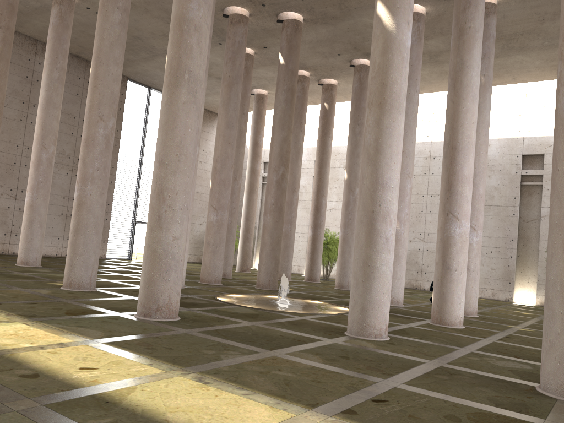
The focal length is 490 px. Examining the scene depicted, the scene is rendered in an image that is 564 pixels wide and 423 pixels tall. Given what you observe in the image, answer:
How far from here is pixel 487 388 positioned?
21.2ft

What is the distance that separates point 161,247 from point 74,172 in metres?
18.7

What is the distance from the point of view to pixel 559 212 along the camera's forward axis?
21.6 ft

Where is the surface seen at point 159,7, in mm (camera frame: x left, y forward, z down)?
(4821, 19215, -8028)

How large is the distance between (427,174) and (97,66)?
19.3m

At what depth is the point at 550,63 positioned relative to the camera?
68.5ft

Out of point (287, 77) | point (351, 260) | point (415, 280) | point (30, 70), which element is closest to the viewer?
point (287, 77)

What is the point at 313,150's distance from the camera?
31598 millimetres

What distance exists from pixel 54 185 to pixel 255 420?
23.5 m

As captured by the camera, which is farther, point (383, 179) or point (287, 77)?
point (287, 77)

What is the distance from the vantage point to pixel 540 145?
78.8ft

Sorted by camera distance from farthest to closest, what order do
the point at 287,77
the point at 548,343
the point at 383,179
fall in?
the point at 287,77, the point at 383,179, the point at 548,343

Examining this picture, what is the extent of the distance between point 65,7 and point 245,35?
6916 millimetres

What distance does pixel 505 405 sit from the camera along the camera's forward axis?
573cm

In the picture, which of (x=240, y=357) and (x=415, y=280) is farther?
(x=415, y=280)

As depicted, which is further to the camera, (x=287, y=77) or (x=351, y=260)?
(x=351, y=260)

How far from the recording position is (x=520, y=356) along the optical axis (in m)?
9.08

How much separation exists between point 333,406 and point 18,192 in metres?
22.7

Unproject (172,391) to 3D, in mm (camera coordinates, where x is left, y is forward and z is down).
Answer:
(1130, 5047, 1858)

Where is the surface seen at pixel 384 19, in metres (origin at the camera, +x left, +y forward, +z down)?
(-2.08, 9.90, -3.89)

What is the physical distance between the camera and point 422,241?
26799mm

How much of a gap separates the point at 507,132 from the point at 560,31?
64.0 ft

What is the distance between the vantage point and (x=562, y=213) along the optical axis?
654cm
